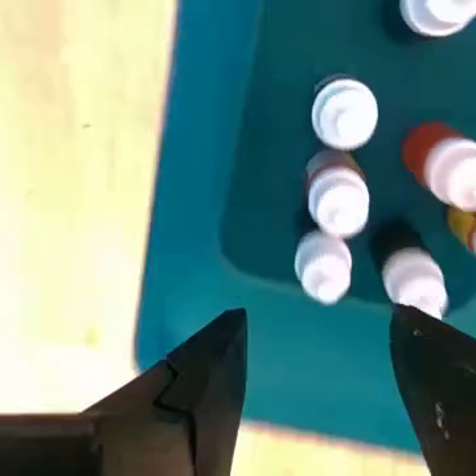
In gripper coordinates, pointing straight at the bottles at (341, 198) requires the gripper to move up.
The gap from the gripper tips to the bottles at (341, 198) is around 1.5 inches.
